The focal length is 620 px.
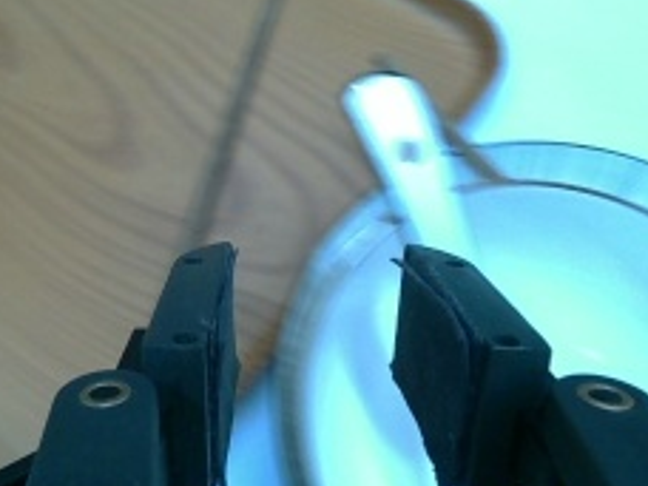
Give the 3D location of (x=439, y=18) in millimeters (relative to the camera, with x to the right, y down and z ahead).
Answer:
(50, -99, 283)

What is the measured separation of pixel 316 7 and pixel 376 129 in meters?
0.16

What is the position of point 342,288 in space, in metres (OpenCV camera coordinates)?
(0.004, 0.011, 0.145)

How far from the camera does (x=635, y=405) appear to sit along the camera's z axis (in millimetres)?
71

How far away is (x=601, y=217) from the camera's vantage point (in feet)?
0.54

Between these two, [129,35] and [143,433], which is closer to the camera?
[143,433]

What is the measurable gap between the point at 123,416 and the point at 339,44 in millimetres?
235

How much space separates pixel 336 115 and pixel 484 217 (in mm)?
110

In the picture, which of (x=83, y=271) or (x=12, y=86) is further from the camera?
(x=12, y=86)

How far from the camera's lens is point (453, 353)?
82 mm

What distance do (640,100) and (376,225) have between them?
0.592 feet

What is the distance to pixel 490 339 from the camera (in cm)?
7.6

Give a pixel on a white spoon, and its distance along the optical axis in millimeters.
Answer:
(407, 146), 149 millimeters

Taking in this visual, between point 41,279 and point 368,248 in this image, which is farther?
point 41,279

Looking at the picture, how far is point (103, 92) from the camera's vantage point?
250 millimetres

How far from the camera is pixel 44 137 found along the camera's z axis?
23.8 cm

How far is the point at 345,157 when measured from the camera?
247 millimetres

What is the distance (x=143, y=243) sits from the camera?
0.726 ft
